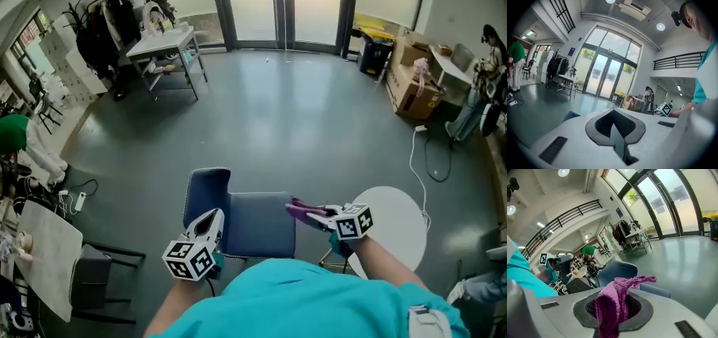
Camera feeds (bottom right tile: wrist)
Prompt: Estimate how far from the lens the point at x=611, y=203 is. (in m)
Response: Estimated at 2.763m.

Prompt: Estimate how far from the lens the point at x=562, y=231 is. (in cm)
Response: The depth is 238.6cm.

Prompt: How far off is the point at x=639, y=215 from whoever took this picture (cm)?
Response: Looks like 236.8cm.

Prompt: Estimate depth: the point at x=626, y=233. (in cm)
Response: The depth is 284.3cm.

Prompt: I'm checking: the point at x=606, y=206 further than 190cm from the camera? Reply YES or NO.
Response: YES

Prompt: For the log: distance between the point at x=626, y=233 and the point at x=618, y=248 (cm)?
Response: It comes to 159.3cm.

